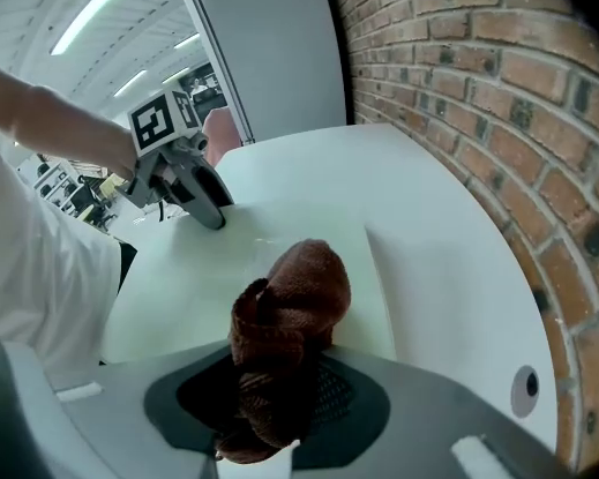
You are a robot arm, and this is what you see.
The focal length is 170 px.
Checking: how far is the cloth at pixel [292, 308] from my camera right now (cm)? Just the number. 8.7
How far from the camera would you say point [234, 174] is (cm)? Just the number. 44.6
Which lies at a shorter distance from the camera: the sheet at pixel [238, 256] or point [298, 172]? sheet at pixel [238, 256]
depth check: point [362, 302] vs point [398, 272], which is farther point [398, 272]
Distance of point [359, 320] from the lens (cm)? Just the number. 12.2
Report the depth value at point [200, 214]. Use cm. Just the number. 20.2
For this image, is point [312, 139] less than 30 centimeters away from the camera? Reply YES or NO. NO
